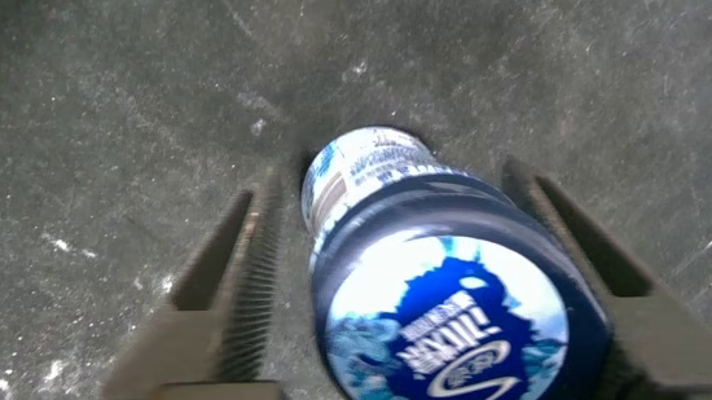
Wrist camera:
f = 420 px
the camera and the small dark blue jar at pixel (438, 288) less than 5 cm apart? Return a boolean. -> False
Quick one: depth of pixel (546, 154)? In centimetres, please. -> Approx. 15.8 cm
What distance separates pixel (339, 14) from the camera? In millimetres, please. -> Approx. 129 mm
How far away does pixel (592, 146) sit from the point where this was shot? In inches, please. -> Approx. 6.3 in
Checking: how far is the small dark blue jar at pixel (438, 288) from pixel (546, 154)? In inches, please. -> Approx. 4.4 in
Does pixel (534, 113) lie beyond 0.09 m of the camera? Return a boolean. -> True
